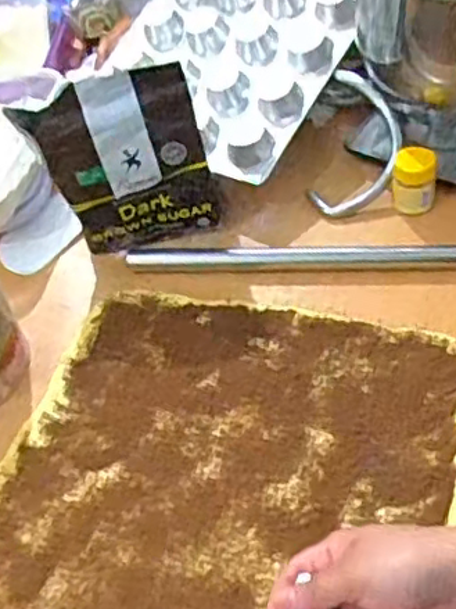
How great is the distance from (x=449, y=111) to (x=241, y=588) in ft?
1.737

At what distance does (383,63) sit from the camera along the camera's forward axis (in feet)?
2.746

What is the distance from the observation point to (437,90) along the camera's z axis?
795 mm

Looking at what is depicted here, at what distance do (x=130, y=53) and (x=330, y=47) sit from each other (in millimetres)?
261

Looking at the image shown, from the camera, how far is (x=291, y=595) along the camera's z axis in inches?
17.32

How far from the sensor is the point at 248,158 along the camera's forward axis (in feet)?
2.701

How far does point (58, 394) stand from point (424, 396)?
1.101 feet

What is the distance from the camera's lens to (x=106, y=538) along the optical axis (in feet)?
2.044

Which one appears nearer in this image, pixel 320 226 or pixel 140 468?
pixel 140 468

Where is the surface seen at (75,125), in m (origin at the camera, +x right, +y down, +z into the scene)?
(-0.142, -0.167, 0.729)

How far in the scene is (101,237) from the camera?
0.826 metres

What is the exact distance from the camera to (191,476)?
649 millimetres

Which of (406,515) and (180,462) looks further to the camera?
(180,462)

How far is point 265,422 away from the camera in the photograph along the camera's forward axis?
2.216 ft

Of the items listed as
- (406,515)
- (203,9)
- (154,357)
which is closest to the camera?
(406,515)

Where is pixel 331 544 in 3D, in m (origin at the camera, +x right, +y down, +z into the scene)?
(0.061, 0.142, 0.450)

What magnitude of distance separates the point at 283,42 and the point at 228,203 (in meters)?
0.224

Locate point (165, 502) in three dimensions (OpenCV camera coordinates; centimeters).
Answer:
(-5.1, 16.4, 63.8)

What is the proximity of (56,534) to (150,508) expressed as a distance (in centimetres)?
7.9

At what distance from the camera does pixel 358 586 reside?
0.420 metres

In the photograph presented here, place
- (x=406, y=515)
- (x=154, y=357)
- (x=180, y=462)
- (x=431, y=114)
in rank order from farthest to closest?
(x=431, y=114) → (x=154, y=357) → (x=180, y=462) → (x=406, y=515)

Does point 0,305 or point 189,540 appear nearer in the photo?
point 189,540

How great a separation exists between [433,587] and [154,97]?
0.496 meters
